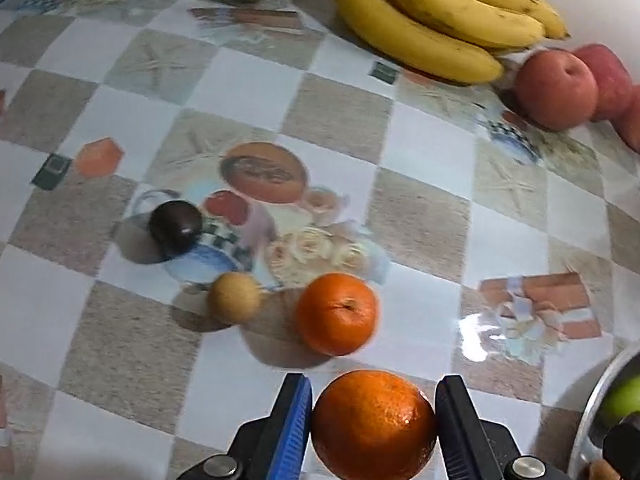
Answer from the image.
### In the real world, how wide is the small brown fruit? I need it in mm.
About 27mm

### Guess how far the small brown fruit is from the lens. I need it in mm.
About 194mm

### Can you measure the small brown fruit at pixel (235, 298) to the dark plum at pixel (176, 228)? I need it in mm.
About 47mm

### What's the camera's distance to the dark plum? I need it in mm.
About 196mm

